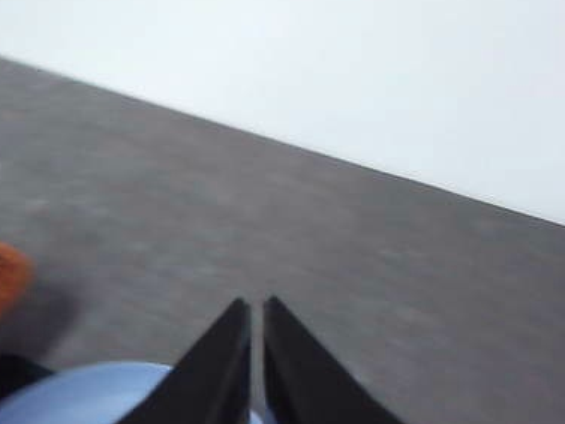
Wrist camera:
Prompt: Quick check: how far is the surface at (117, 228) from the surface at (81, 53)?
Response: About 310 millimeters, straight-line.

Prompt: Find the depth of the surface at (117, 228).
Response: Close to 612 millimeters.

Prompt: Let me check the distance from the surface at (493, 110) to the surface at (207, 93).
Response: I'd say 316 millimeters.

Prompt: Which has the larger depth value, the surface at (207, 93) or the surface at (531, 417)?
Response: The surface at (207, 93) is deeper.

